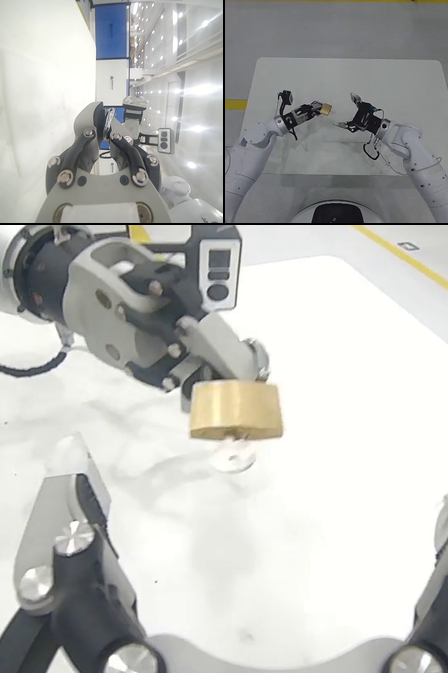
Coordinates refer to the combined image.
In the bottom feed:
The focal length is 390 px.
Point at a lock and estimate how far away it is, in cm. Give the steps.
Position in the image: (233, 410)
Edges: (190, 409), (281, 410)
Apparent size = √((281 - 190)² + (410 - 409)²) = 91 px
True size ≈ 4.8 cm
Depth = focal length × true size / apparent size = 390 × 4.8 / 91 = 20.6 cm
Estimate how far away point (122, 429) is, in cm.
35.9
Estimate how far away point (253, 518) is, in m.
0.305
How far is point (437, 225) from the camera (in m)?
2.978
